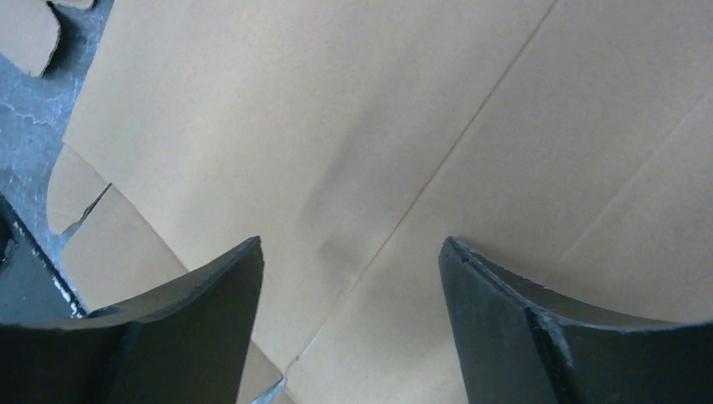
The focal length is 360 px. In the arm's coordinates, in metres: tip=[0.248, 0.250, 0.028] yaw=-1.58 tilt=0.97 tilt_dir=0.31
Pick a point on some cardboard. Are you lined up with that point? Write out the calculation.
Cardboard: pixel (28, 21)
Going straight down, the gripper lands at: (370, 239)
Offset right in the image ~ -0.280 m
Offset up in the image ~ 0.158 m
Image right, in the arm's axes = (cos(yaw), sin(yaw)) = (cos(-1.58), sin(-1.58)) = (-0.009, -1.000)
Image up, in the arm's axes = (-sin(yaw), cos(yaw)) = (1.000, -0.009)
Move = offset right * image right + offset up * image up = -0.280 * (-0.009, -1.000) + 0.158 * (1.000, -0.009) = (0.161, 0.279) m
New position = tip + move = (0.248, 0.250) + (0.161, 0.279) = (0.409, 0.529) m
Distance to move = sqrt(0.161**2 + 0.279**2) = 0.322 m
Lined up (within 0.02 m)? 0.322 >= 0.02, so no
